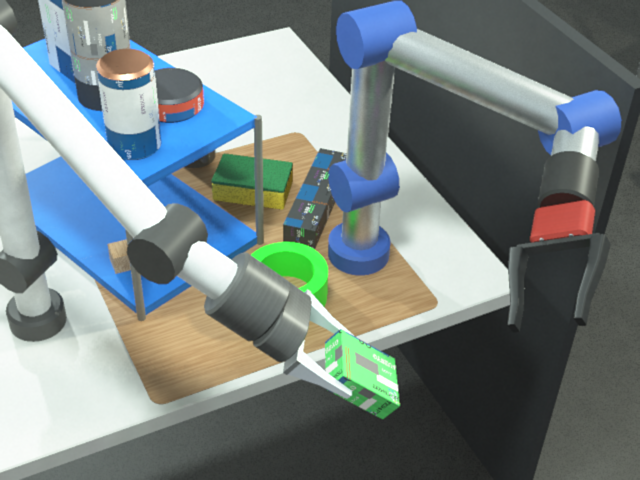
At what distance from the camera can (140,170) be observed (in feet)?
3.943

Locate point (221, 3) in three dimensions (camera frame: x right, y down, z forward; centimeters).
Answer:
(-31.7, -76.0, 319.1)

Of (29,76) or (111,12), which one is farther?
(111,12)

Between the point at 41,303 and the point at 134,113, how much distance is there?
11.18 inches

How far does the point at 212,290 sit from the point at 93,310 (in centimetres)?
39.8

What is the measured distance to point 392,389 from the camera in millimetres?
1058

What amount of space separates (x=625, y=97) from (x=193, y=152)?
53.9cm

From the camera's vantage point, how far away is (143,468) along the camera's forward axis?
73.17 inches

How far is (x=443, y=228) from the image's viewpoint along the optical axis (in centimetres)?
147.5

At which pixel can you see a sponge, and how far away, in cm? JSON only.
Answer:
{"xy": [241, 181], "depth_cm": 148.1}

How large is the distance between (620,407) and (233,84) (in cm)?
100.5

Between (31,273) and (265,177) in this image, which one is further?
(265,177)

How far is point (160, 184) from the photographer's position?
1.509 meters

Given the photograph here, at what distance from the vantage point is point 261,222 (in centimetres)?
140.7

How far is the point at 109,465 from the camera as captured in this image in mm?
1861

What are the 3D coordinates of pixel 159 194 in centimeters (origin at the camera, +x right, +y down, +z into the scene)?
(-24.1, -6.8, 149.1)

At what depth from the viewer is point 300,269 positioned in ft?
4.498

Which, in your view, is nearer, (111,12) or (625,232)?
(111,12)
